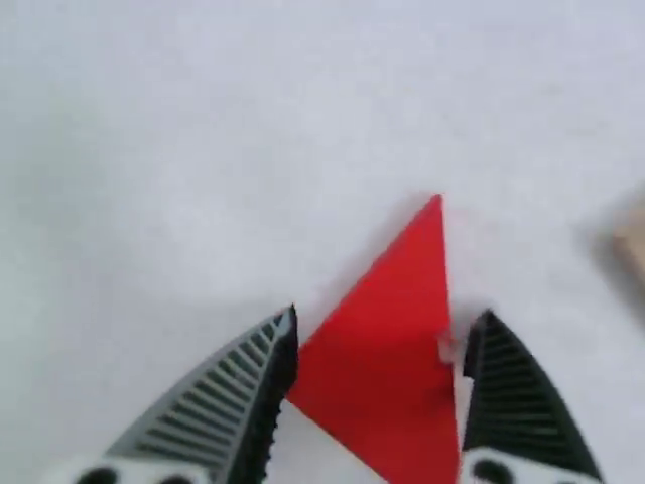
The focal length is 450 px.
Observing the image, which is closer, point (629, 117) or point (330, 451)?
point (629, 117)

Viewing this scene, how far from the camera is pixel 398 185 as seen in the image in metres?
0.113

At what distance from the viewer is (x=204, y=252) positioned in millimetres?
127

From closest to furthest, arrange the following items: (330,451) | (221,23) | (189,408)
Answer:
(189,408) < (221,23) < (330,451)

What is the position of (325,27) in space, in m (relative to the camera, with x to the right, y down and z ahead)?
(0.001, -0.050, 0.106)

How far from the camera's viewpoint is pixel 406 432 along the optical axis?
0.411 feet

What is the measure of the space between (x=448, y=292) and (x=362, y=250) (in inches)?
0.97

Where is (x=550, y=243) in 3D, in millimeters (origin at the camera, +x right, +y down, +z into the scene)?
(56, 0, 111)

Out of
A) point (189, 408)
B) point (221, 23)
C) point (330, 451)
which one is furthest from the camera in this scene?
point (330, 451)

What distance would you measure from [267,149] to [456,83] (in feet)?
0.157

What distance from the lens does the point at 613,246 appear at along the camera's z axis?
10.9 cm

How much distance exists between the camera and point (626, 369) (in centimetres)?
11.7

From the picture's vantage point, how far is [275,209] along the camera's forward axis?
121 mm

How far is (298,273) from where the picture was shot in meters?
0.124

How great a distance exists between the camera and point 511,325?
0.391 feet

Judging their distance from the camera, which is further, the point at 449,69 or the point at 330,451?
the point at 330,451

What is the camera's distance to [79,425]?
0.148 metres

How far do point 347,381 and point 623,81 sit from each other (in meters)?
0.097

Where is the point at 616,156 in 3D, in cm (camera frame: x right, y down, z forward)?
(6.7, -1.9, 10.4)

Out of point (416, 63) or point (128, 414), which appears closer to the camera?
point (416, 63)

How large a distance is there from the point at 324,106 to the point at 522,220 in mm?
56

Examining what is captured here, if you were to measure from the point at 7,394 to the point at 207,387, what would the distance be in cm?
9.8
